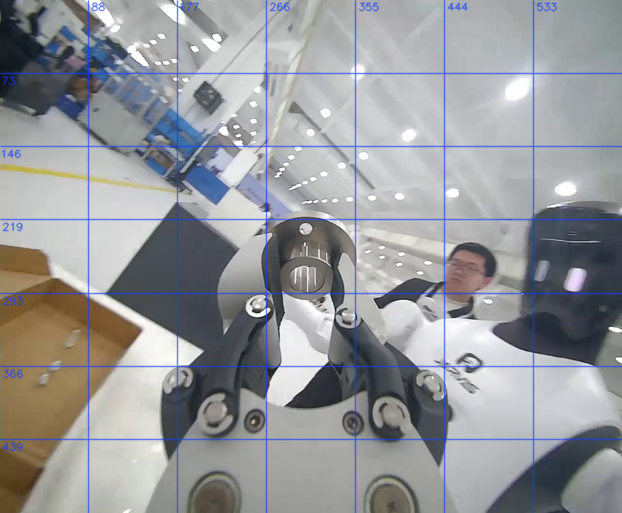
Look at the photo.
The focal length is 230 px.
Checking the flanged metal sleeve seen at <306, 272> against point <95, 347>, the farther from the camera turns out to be point <95, 347>.
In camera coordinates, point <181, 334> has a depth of 1.28 metres.
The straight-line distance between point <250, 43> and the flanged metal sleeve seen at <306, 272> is 8.25 metres.
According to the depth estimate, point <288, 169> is 9.06 metres from the camera.
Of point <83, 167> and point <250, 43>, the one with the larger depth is point <250, 43>.
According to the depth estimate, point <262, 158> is 8.93 metres from the camera.
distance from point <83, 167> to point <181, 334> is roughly 3.33 metres
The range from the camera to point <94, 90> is 4.39 metres.
